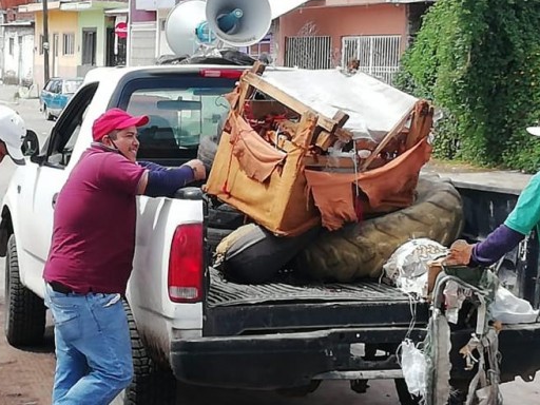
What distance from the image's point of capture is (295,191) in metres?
5.80

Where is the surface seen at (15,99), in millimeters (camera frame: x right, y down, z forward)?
(-10953, -4422, 51078)

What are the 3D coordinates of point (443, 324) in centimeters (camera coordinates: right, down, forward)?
(78, 55, 537)

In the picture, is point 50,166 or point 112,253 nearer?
point 112,253

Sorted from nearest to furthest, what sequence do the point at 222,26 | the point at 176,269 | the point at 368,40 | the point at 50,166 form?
the point at 176,269 → the point at 50,166 → the point at 222,26 → the point at 368,40

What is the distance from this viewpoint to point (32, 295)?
824cm

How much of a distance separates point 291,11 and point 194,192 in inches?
1021

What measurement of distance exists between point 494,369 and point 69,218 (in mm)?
2071

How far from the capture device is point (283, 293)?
580cm

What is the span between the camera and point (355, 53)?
2902cm

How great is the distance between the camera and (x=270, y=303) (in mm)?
5584

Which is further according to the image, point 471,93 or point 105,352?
point 471,93

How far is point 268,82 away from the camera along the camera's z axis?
635cm

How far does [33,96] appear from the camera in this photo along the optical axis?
2061 inches

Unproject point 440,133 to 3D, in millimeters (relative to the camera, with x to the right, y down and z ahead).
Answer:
(3510, -1424, 24479)

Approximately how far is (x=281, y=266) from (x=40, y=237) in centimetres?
188

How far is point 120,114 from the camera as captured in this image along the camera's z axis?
5.53 meters

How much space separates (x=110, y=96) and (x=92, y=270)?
70.8 inches

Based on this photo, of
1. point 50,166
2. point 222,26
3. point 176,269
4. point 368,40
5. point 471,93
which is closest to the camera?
point 176,269

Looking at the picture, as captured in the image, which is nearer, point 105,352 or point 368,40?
point 105,352

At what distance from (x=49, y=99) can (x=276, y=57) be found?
9527 mm

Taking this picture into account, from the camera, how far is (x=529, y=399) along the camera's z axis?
297 inches

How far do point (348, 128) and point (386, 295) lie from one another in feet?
2.93
